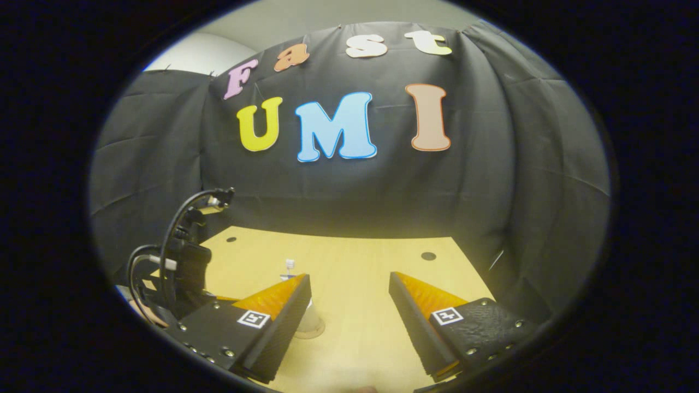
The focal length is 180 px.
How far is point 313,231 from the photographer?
0.817m

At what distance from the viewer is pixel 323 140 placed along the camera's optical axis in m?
0.691

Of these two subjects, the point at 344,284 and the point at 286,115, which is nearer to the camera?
the point at 344,284

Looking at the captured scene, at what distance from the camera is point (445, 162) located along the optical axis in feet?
1.885

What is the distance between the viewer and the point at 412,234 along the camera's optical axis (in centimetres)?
68.8

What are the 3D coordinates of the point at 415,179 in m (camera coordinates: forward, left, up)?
(0.625, -0.246, 0.096)

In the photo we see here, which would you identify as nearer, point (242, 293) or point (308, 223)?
point (242, 293)

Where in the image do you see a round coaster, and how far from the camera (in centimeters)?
(318,331), 24.2 centimeters

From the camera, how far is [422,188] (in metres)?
0.627

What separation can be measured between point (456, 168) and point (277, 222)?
87.3 centimetres

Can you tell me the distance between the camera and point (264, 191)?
835mm

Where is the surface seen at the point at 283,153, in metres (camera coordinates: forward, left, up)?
(0.762, 0.315, 0.258)

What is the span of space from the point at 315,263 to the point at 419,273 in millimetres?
335

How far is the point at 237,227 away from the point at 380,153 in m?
0.946

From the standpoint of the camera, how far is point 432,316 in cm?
6.7

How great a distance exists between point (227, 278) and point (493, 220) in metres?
1.037

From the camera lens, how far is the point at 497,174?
0.502 meters

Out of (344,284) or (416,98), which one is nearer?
(344,284)
